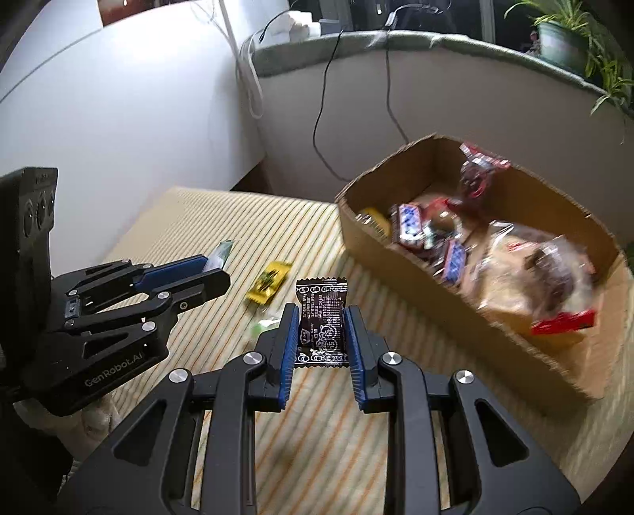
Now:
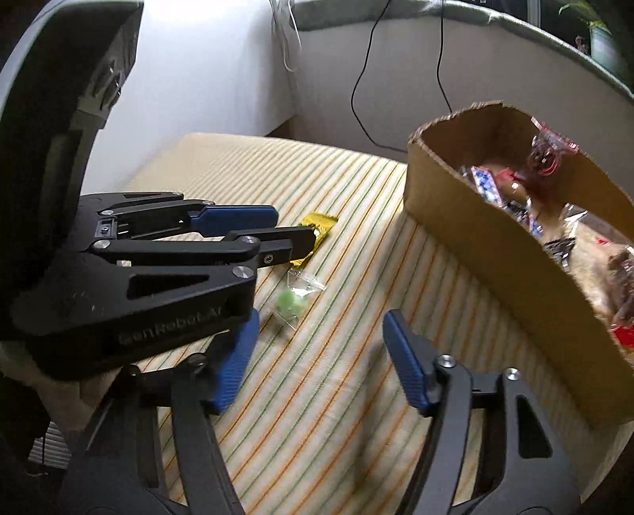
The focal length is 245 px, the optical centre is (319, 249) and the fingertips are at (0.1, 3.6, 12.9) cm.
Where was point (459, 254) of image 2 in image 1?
[387, 283]
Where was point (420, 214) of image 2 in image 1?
[356, 254]
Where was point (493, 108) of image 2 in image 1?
[424, 143]
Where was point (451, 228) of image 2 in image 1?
[375, 265]
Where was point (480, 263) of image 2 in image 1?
[402, 289]
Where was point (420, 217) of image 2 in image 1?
[357, 257]
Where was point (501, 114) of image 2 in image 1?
[434, 146]
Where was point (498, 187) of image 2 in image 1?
[426, 218]
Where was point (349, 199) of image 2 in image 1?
[302, 247]
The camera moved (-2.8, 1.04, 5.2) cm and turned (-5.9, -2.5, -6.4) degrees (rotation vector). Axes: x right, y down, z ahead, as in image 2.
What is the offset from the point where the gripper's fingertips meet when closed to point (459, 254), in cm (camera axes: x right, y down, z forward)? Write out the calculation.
Same point in image 1: (387, 283)
Lens distortion: too large to triangulate
Estimated depth ≈ 13.8 cm
Right of the camera ≈ 9.0 cm
Down from the camera ≈ 0.3 cm
From the fingertips = (right, down, depth) − fingertips = (9.0, 0.3, 13.8) − (0.1, 3.6, 12.9) = (8.9, -3.3, 0.9) cm
Between the fingers? no
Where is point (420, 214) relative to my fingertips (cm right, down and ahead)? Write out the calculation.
Same point in image 1: (356, 254)
Lens distortion: too large to triangulate
Estimated depth ≈ 15.5 cm
Right of the camera ≈ 6.9 cm
Down from the camera ≈ -2.4 cm
From the fingertips = (right, down, depth) − fingertips = (6.9, -2.4, 15.5) − (0.1, 3.6, 12.9) = (6.8, -6.0, 2.6) cm
Between the fingers? no
